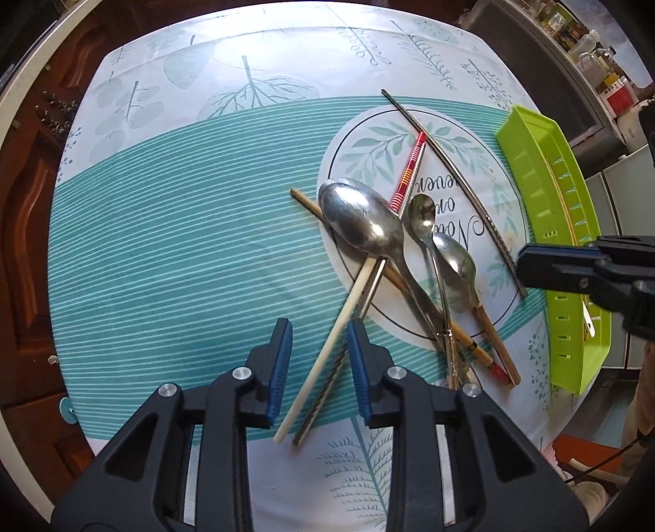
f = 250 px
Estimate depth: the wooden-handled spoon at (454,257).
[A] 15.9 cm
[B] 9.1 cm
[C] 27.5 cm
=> A
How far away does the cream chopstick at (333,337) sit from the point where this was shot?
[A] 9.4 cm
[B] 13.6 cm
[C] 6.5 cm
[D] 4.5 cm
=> B
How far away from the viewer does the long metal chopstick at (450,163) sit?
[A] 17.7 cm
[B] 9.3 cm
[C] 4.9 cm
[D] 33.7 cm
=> A
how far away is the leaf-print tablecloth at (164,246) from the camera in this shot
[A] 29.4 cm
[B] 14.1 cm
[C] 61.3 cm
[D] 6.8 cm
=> B
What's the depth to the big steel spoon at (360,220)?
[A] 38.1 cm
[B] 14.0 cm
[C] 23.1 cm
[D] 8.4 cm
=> B
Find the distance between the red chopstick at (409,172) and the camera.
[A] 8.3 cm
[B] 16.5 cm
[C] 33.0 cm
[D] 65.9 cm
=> B
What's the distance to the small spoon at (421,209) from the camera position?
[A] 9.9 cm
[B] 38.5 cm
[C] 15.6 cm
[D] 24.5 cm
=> C
